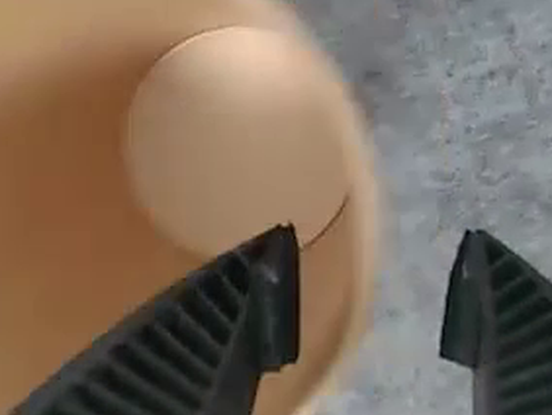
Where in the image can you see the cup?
[69, 212]

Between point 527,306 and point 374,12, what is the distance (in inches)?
3.92

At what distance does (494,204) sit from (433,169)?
0.02 meters

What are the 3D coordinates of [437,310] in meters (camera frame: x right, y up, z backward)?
(0.036, -0.023, -0.199)

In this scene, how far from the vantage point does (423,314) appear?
0.656 feet

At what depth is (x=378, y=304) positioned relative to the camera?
0.20 m

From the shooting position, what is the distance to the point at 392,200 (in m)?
0.20

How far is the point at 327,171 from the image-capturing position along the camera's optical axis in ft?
0.66

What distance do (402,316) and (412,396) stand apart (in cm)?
1.8

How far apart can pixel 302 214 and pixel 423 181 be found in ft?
0.09

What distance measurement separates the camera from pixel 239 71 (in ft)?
0.66

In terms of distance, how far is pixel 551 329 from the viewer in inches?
4.21

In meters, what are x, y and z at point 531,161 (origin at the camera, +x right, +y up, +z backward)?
(0.056, 0.010, -0.190)

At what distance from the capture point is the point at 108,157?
199 mm

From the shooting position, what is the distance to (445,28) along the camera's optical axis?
0.19 metres
